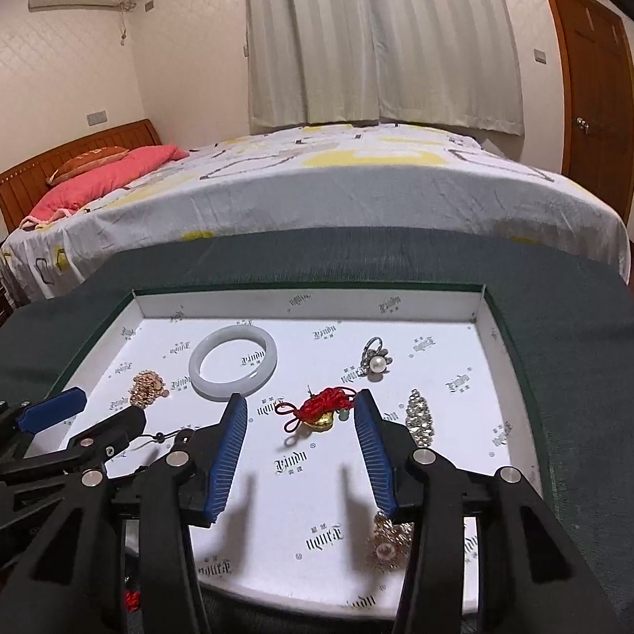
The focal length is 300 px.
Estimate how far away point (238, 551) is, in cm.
11.9
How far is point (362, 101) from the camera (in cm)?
130.0
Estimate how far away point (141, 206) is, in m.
0.546
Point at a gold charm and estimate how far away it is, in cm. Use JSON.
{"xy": [148, 385], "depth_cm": 20.7}
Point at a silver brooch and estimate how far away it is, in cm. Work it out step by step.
Position in the image: (374, 361)
Opposite edges: (360, 364), (388, 350)
Apparent size = √((388 − 360)² + (364 − 350)²) = 31 px
Real size ≈ 2.1 cm
Depth = focal length × real size / apparent size = 300 × 2.1 / 31 = 20.3 cm
